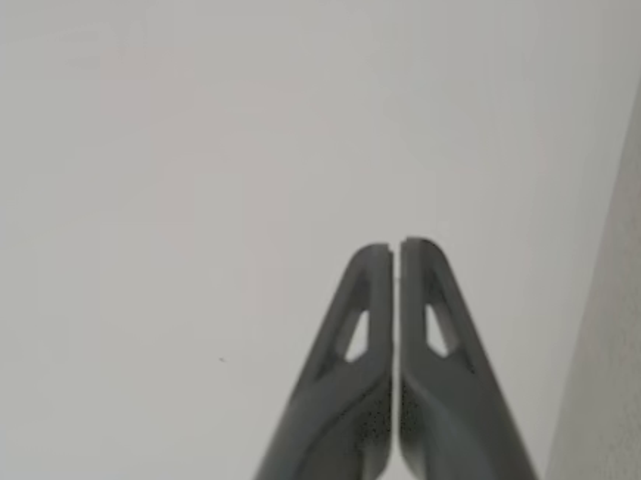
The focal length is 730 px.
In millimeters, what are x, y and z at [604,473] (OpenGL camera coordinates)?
(172, -141, -451)

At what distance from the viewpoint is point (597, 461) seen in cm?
47.3

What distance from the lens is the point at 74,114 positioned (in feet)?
1.843

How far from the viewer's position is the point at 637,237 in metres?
0.392

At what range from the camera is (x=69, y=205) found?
60.1cm

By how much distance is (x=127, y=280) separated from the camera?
63.9cm

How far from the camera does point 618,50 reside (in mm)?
526

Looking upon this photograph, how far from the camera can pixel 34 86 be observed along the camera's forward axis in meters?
0.550

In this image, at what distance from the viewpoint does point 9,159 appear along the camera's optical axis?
0.581 m

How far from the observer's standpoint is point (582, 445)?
0.513 metres
